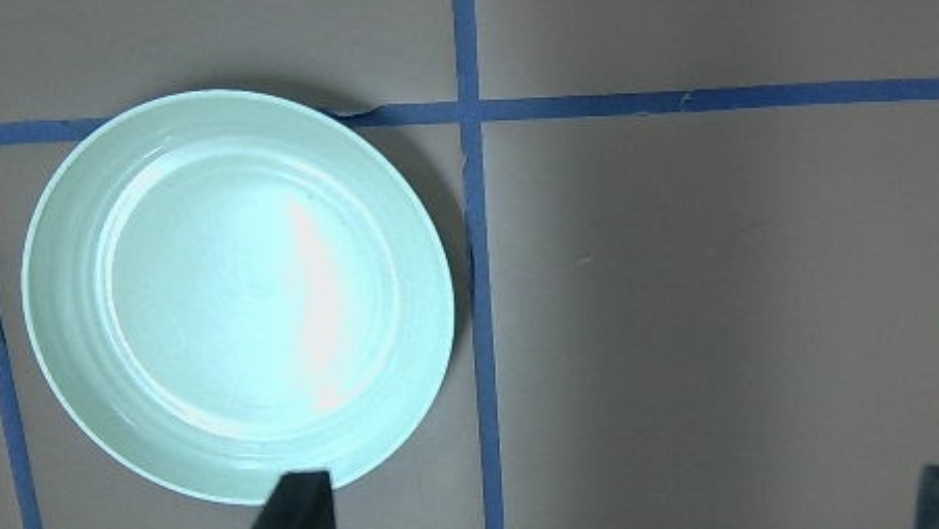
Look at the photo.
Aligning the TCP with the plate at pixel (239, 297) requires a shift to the left.
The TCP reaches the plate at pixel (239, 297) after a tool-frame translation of 0.167 m left, 0.042 m down and 0.296 m forward.
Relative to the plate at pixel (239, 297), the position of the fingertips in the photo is lower.
